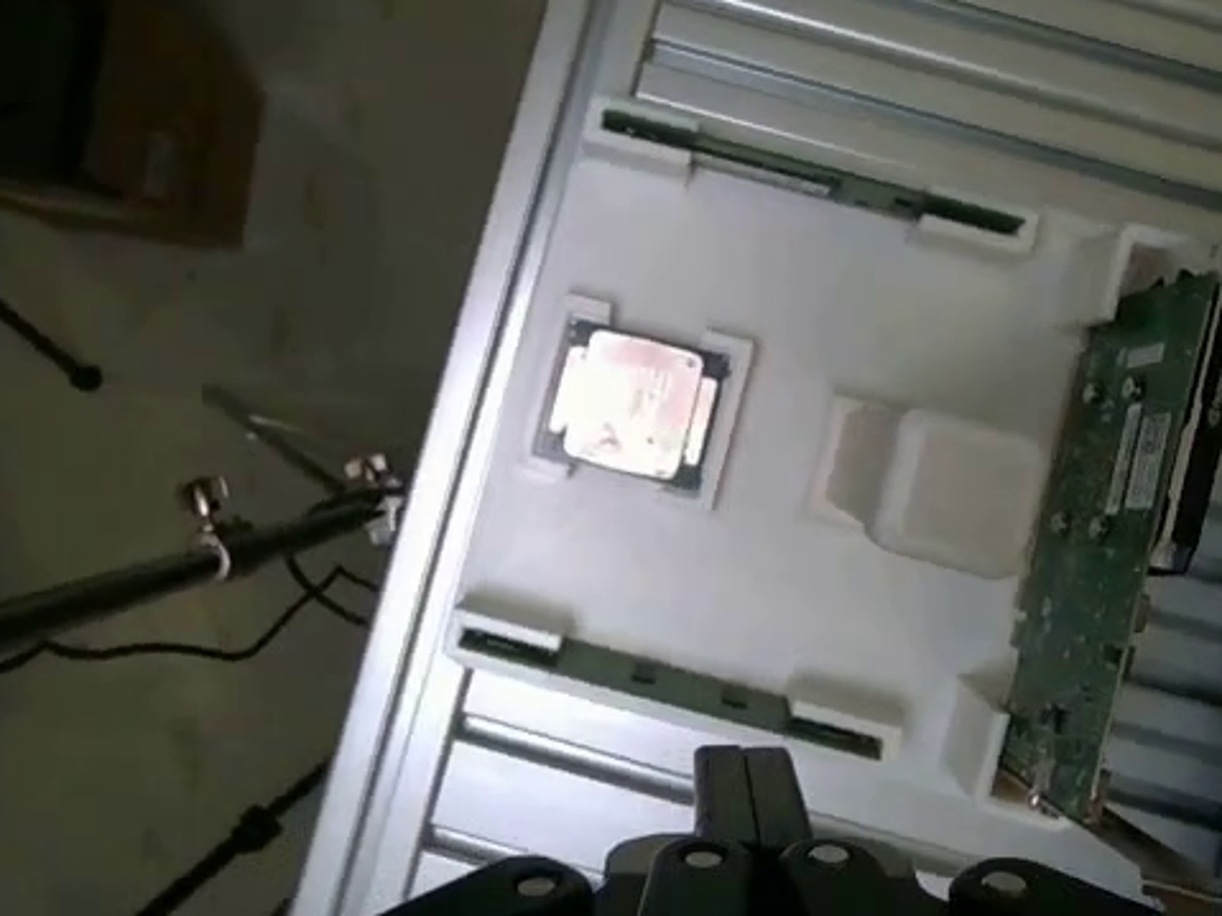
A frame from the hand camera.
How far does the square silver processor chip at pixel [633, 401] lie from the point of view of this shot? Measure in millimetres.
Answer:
Roughly 317 millimetres.
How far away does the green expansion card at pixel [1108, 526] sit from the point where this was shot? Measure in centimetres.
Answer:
I'd estimate 27.4 centimetres.
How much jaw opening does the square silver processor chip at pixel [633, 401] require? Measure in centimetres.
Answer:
That'd be about 5.2 centimetres.
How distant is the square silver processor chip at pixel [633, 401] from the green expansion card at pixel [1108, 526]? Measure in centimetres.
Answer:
About 14.2 centimetres apart.
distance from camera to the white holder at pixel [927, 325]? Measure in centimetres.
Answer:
It's 32.9 centimetres away.
